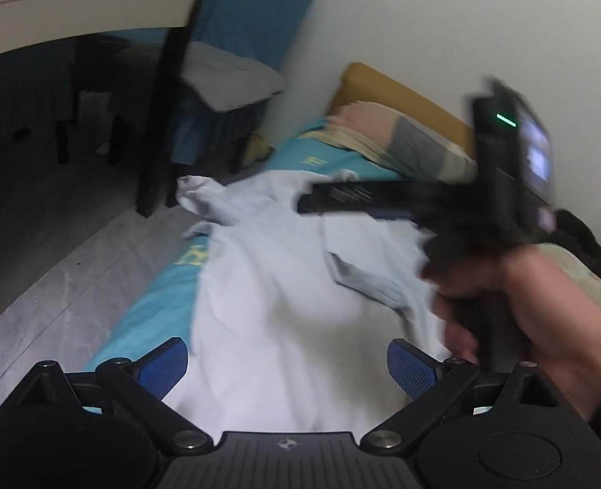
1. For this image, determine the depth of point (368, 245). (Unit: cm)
48 cm
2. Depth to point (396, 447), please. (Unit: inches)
2 in
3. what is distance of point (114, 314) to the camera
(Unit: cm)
67 cm
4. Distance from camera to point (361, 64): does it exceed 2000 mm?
No
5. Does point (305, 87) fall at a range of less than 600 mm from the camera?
No
